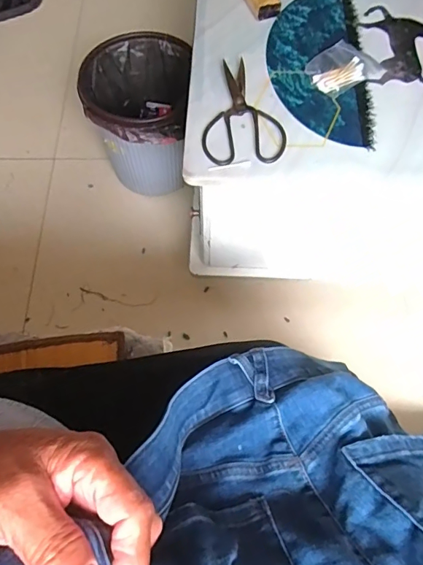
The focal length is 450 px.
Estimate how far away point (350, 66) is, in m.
0.681
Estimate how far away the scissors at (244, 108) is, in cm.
65.3
